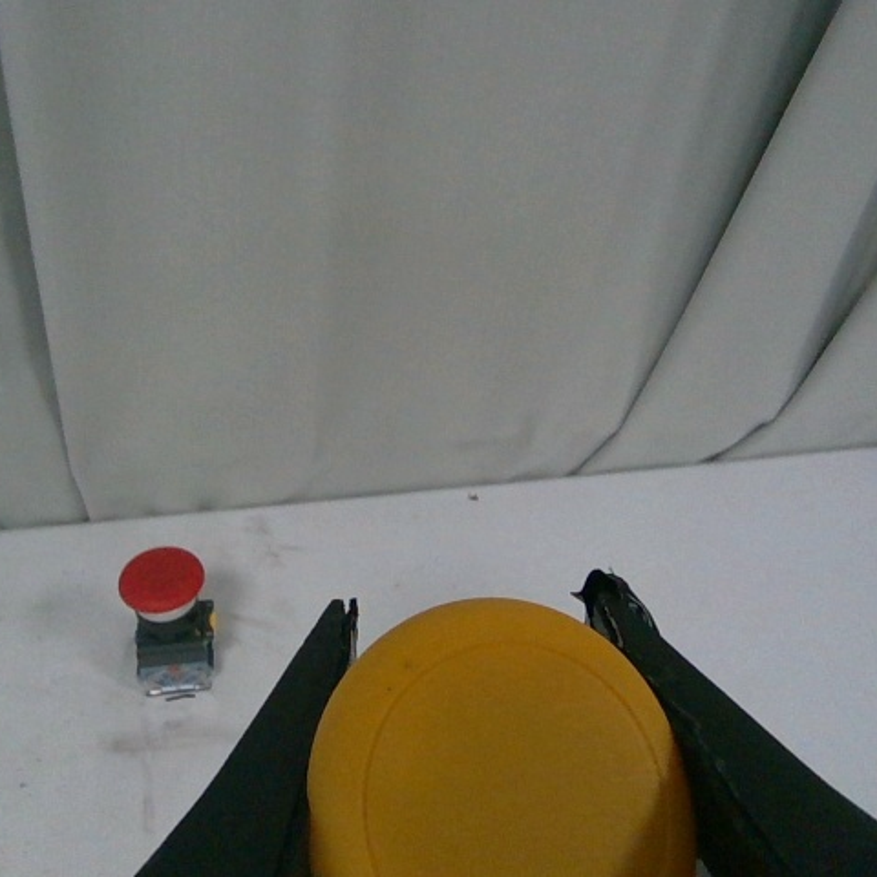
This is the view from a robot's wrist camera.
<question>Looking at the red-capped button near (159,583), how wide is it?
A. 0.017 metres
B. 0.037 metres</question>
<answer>B</answer>
